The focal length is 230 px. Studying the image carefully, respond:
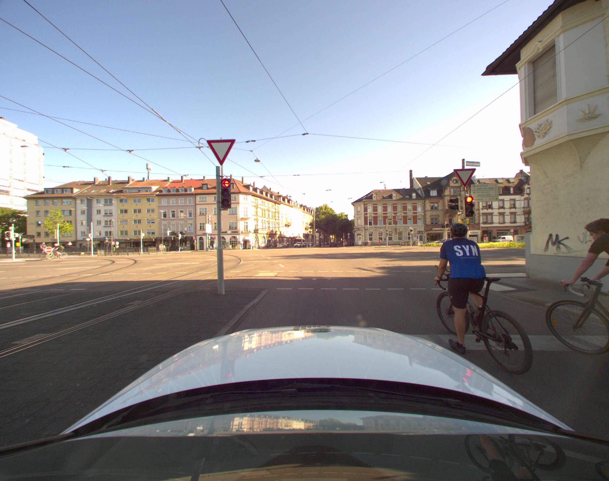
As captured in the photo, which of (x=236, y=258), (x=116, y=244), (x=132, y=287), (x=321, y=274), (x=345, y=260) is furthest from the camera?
(x=116, y=244)

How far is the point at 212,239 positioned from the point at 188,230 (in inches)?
268

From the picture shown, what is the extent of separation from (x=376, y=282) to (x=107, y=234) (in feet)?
243

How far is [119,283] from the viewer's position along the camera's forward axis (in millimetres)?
8358

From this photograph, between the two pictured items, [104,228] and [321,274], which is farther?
[104,228]

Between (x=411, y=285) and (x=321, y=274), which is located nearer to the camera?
(x=411, y=285)

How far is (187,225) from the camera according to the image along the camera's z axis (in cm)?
5831

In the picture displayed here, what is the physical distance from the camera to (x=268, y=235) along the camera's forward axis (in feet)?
224

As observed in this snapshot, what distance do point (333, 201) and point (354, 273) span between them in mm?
14598

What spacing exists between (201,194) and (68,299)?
57.9 m

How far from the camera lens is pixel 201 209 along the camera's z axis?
58397mm

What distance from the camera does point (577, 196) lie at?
6.24 meters

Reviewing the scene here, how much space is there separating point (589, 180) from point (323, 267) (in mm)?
9521

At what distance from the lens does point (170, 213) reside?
58496 millimetres

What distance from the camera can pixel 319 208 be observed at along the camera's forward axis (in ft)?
231

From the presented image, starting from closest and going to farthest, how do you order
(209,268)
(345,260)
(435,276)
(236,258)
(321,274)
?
(435,276)
(321,274)
(209,268)
(345,260)
(236,258)

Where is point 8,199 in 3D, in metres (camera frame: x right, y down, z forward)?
(-97.38, -12.54, 73.98)

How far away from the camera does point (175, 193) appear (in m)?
57.8

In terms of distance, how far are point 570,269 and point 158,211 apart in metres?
69.9

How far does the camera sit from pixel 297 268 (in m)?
11.6

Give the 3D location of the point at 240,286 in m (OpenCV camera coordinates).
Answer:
(-2.21, 1.52, 7.39)

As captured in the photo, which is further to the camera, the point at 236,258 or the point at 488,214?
the point at 488,214

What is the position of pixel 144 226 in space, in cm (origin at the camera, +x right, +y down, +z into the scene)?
(-4219, -318, 5839)
